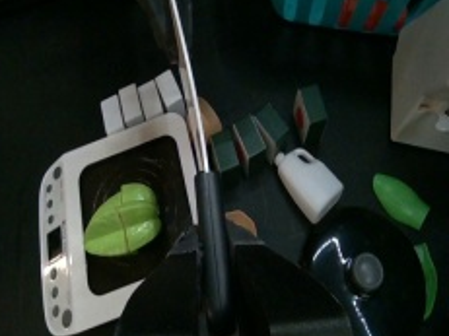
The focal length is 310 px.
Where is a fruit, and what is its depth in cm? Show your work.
Pixel: (123, 218)
Edges: (102, 204), (143, 245)
Span in pixels = √((143 − 102)² + (245 − 204)²) = 58 px
True span ≈ 5.0 cm
Depth = focal length × true span ÷ span in pixels = 310 × 5.0 ÷ 58 = 26.7 cm
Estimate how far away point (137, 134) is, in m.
0.346
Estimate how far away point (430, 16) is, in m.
0.310
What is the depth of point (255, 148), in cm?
32.1
